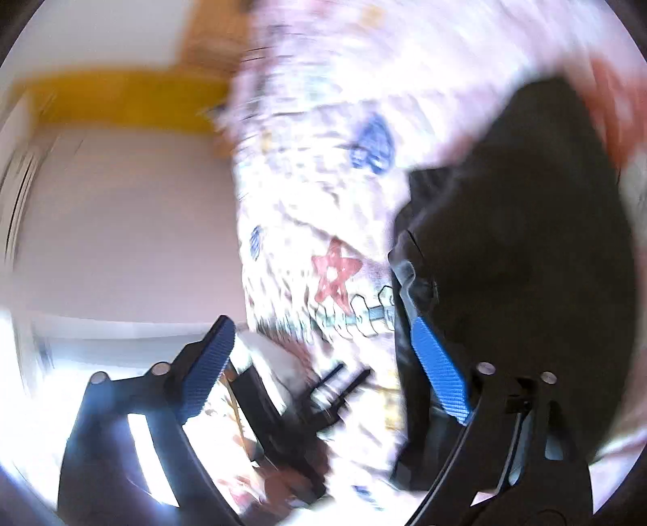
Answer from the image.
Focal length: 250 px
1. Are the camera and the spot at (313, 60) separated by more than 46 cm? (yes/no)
yes
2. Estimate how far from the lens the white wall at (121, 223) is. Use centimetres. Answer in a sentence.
From the lens, the white wall at (121, 223) is about 131.7 cm away.
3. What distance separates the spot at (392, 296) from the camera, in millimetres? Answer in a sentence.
The range from the camera to the spot at (392, 296) is 382 mm.
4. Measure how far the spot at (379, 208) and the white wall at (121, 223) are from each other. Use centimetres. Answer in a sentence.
The estimated distance from the white wall at (121, 223) to the spot at (379, 208) is 178.5 cm.
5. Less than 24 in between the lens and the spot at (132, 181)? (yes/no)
no
